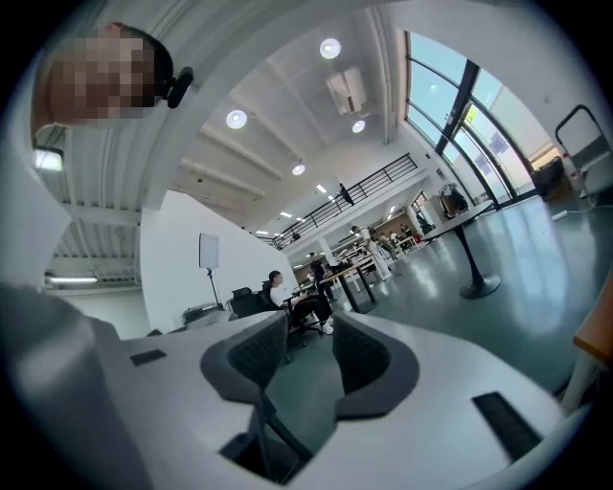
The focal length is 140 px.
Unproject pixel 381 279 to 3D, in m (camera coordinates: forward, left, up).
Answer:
(3.506, -1.951, -1.048)

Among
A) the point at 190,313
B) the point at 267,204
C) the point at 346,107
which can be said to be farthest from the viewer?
the point at 267,204

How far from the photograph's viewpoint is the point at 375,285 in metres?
3.216

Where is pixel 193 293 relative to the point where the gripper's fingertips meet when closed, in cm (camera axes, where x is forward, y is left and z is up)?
(157.5, 161.2, -70.4)

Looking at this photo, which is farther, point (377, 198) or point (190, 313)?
point (377, 198)

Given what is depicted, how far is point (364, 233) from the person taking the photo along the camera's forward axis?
12.418ft

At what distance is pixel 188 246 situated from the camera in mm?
2033

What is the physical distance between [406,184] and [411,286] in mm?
4333

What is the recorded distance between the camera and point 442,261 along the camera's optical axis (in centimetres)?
233.5

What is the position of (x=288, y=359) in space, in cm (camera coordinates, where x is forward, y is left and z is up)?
(148.9, 23.4, -147.9)

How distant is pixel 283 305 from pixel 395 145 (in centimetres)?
695.1

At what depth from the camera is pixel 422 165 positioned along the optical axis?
162.41 inches

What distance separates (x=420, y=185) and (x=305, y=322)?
257.19 inches

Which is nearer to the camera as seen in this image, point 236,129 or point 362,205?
point 236,129

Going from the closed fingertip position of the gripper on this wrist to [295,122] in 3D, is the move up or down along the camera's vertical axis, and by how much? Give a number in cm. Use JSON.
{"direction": "up", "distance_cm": 433.3}

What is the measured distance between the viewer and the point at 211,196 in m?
6.093

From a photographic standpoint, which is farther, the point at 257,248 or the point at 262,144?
the point at 262,144

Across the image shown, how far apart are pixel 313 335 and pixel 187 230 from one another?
2.869 metres

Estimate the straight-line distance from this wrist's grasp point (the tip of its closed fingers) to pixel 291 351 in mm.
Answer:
2216

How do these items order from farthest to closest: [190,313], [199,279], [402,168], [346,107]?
[402,168] > [346,107] > [199,279] > [190,313]

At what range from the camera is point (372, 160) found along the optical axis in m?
5.372

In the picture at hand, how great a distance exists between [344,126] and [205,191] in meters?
6.701

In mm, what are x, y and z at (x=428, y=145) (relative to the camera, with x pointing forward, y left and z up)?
(3356, -3912, 3059)

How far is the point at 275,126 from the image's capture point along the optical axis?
170.15 inches

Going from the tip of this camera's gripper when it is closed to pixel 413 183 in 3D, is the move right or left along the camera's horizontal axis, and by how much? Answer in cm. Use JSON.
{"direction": "right", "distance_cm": 397.7}

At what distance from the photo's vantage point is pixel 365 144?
17.836ft

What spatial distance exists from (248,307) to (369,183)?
589.1cm
